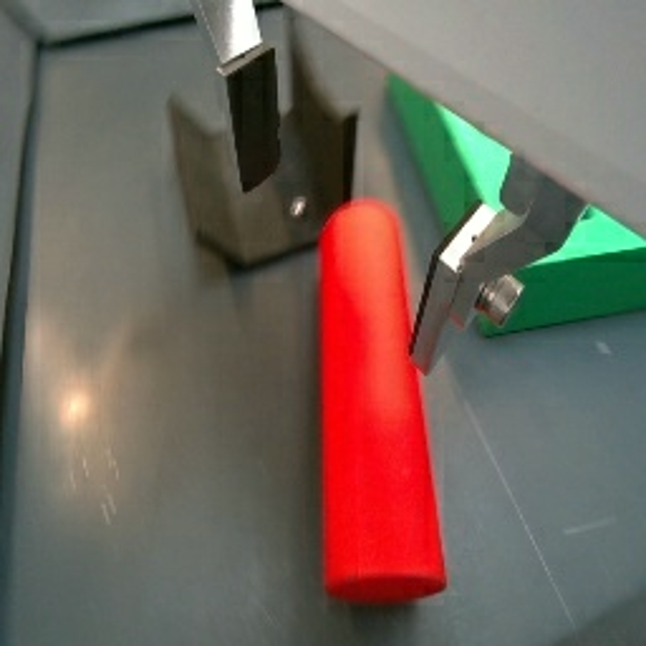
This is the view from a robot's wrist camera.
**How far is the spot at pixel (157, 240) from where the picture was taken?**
284 mm

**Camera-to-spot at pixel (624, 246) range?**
215 mm

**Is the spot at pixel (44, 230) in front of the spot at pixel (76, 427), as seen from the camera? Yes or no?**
no

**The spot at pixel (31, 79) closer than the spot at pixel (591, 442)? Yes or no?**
no

